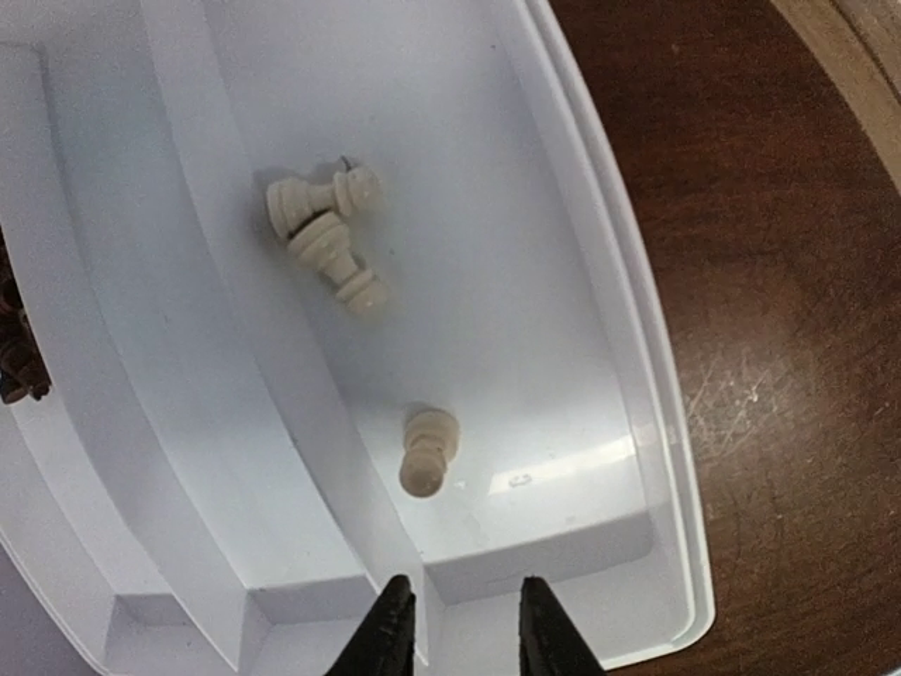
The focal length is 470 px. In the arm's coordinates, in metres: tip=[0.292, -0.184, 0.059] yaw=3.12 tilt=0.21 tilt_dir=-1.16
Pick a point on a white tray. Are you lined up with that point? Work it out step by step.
White tray: pixel (207, 517)
Spot straight below the gripper: (482, 489)
Offset right in the picture: about -0.104 m
Offset up in the picture: about -0.024 m
Picture right, in the arm's axes = (cos(yaw), sin(yaw)) = (cos(3.12), sin(3.12)) = (-1.000, 0.022)
Picture up, in the arm's axes = (-sin(yaw), cos(yaw)) = (-0.022, -1.000)
Move = offset right * picture right + offset up * picture up = -0.104 * (-1.000, 0.022) + (-0.024) * (-0.022, -1.000) = (0.105, 0.022) m
Target = tip + move = (0.292, -0.184) + (0.105, 0.022) = (0.397, -0.162) m
Length of the move = sqrt(0.105^2 + 0.022^2) = 0.107 m
Lined up (within 0.02 m)? 0.107 >= 0.02, so no
